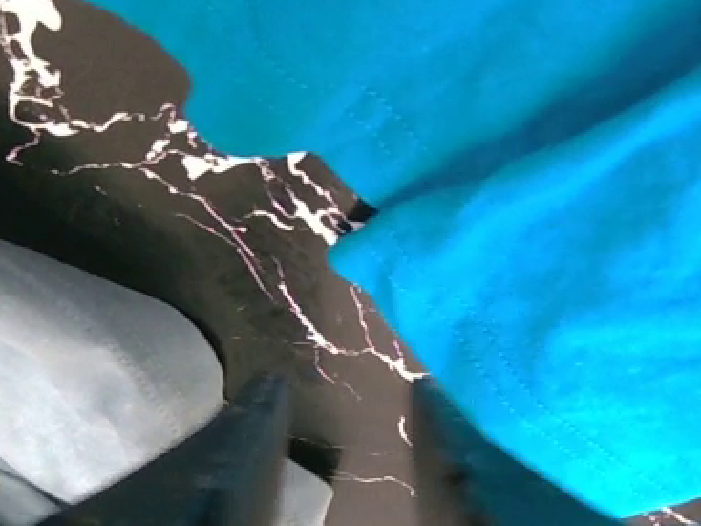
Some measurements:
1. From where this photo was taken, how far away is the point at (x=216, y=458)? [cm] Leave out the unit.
9.5
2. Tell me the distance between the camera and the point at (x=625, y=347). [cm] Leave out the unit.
16.3
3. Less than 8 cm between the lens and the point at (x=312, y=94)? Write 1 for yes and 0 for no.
0
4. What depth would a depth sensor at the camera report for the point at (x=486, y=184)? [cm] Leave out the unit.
15.0
